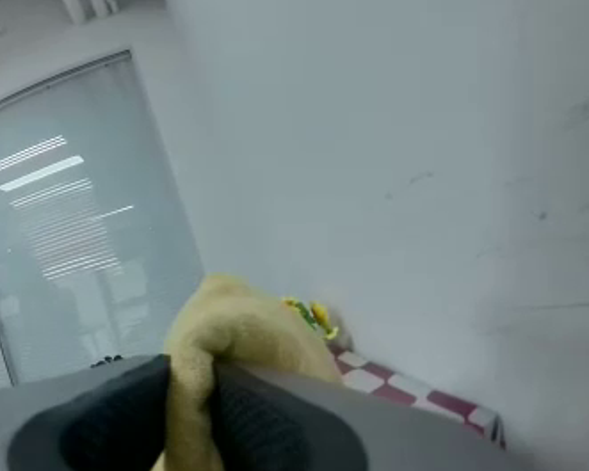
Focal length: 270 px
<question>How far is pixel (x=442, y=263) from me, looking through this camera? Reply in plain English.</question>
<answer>Depth: 14 inches.</answer>
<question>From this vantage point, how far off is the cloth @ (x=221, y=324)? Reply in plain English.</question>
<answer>4 inches, roughly.</answer>
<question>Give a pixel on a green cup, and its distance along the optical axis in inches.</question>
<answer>No green cup in view, so I can't say.</answer>
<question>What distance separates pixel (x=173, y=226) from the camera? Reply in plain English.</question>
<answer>That's 43 inches.</answer>
